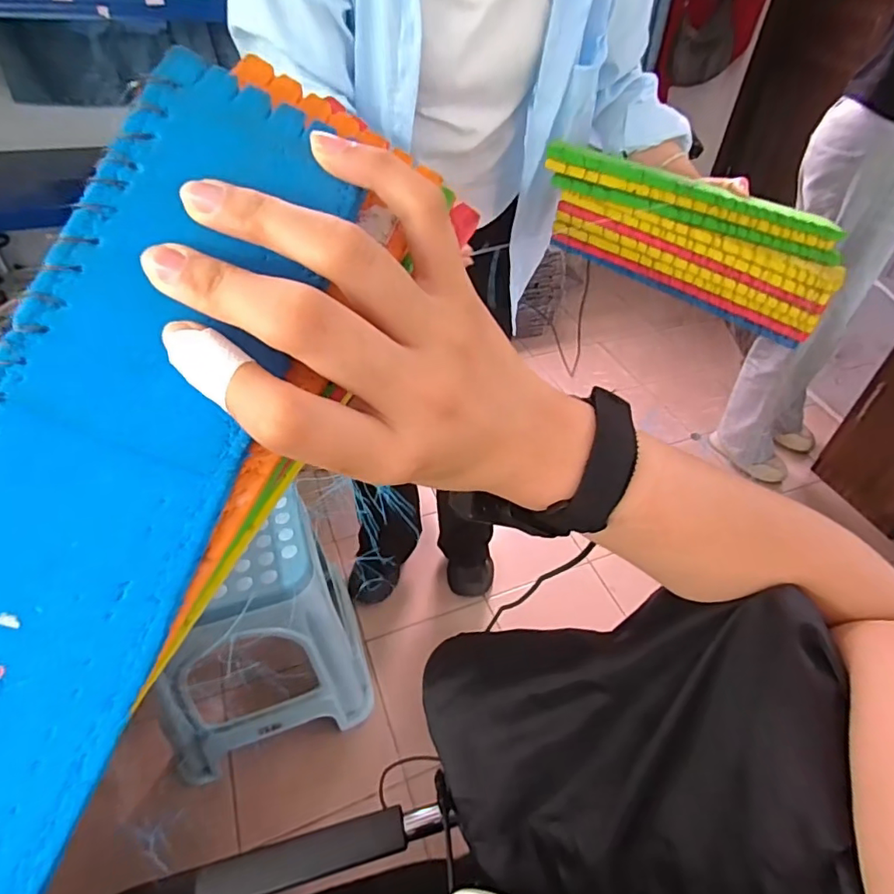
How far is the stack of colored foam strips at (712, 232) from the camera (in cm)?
66.6
